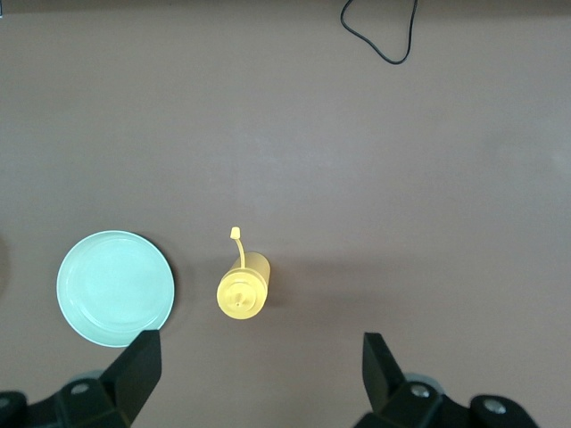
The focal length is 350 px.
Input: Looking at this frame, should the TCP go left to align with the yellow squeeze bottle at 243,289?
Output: yes
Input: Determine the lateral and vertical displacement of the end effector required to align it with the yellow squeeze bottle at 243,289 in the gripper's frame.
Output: left by 0.042 m and down by 0.061 m
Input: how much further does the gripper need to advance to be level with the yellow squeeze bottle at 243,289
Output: 0.256 m
